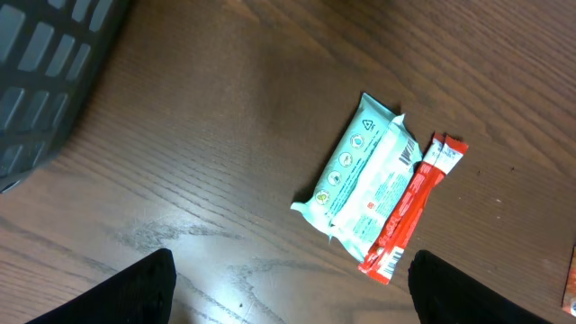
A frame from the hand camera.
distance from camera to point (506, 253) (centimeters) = 30.7
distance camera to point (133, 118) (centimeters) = 24.9
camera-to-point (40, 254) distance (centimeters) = 25.0
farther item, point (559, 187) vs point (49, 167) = point (559, 187)
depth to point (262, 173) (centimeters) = 26.7
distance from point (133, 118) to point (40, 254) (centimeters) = 14.3
